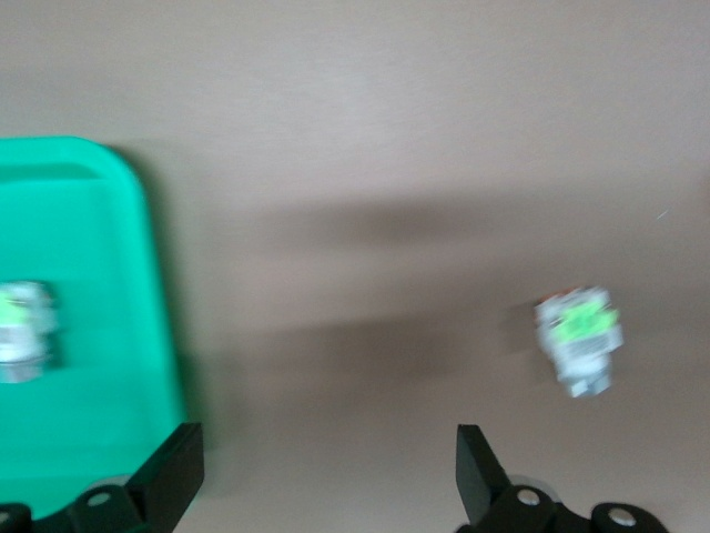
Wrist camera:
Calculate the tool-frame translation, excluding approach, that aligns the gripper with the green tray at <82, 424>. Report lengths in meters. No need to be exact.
Left: 0.20 meters, down: 0.07 meters
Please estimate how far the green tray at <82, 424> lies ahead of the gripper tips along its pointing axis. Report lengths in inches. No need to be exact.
Approx. 6 inches
